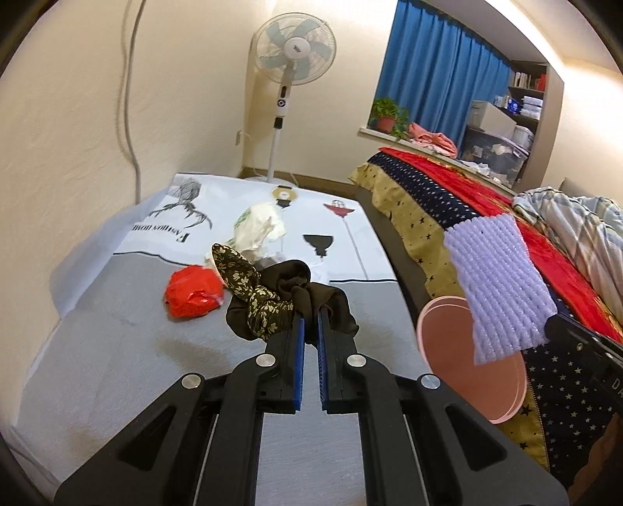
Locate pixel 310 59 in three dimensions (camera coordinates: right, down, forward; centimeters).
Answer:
(-0.3, -100.2, 93.4)

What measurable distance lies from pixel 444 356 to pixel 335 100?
4.947 feet

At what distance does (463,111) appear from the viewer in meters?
1.822

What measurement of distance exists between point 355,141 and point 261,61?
0.835 meters

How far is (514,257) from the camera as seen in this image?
15.4 centimetres

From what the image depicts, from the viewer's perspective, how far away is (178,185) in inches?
19.81

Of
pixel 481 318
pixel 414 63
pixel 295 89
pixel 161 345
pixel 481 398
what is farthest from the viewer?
pixel 414 63

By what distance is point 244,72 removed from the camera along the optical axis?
0.896 m

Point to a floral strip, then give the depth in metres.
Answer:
(273, 300), 0.132 metres

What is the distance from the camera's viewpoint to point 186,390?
56mm

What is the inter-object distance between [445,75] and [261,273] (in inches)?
106.69

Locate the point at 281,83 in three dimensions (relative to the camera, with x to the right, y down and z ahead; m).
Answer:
(-0.164, -0.929, 1.056)

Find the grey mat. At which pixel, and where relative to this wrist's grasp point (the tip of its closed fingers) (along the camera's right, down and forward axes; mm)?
[117,350], offset (-207, 68, 47)

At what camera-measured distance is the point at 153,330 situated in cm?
21.6

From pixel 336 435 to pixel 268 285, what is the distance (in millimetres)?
156

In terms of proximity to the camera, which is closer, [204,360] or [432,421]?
[432,421]

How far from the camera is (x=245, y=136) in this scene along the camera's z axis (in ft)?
4.390

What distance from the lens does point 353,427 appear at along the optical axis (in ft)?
0.587

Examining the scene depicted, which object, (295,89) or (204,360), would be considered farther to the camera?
(295,89)

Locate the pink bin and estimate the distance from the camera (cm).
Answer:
(448, 350), 41.3 cm

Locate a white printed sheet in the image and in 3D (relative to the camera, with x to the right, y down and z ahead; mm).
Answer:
(218, 210), at (-189, -89, 459)

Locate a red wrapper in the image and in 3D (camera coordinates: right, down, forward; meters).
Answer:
[193, 292], at (-0.133, 0.043, 0.245)
